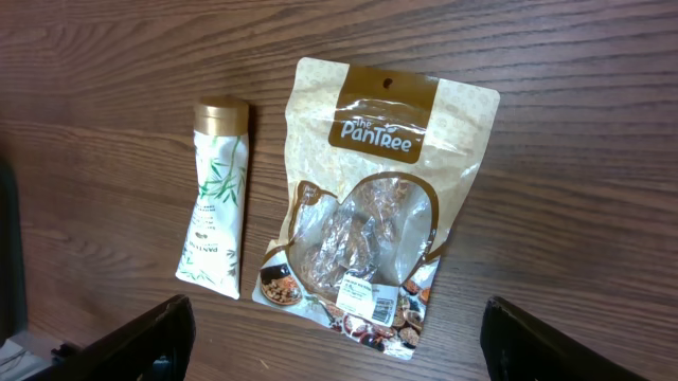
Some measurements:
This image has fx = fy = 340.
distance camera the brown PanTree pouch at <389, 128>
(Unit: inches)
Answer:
Depth: 10 inches.
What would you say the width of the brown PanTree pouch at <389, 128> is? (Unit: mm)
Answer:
140 millimetres
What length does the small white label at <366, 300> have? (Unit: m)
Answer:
Roughly 0.05 metres.
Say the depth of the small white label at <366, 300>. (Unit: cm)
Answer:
I'd say 28 centimetres.
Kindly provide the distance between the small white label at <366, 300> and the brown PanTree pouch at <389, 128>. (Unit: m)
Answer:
roughly 0.14 metres
